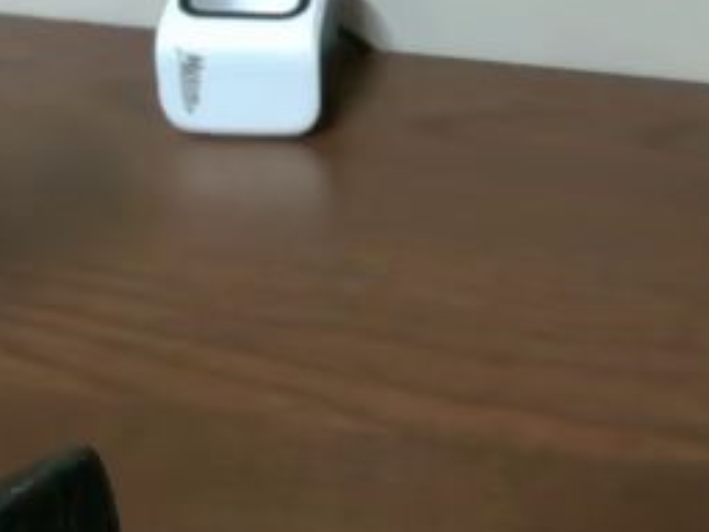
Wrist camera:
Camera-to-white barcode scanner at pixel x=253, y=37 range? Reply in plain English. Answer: The white barcode scanner at pixel x=253, y=37 sits about 48.8 centimetres away.
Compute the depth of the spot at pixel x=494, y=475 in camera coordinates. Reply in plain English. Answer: It's roughly 30.7 centimetres from the lens.
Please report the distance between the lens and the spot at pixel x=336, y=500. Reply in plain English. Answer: 30.7 centimetres or so.
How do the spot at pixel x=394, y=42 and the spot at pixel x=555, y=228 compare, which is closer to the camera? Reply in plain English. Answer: The spot at pixel x=555, y=228, it seems.
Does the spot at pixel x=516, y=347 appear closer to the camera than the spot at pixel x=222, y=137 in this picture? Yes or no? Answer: yes
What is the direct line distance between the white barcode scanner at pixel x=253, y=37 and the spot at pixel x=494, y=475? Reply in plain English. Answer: Close to 28.2 centimetres.
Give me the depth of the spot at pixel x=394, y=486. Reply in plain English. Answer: 30.9 centimetres.
